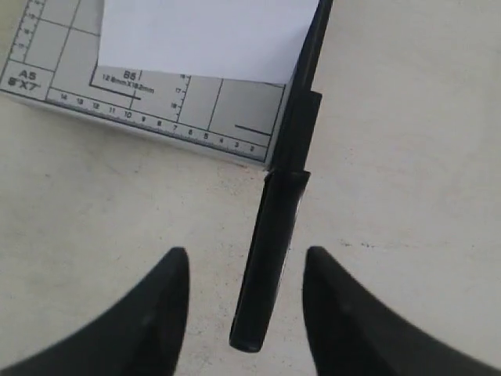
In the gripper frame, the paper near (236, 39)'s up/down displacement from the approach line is 65 mm up.
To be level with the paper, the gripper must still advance 163 mm.
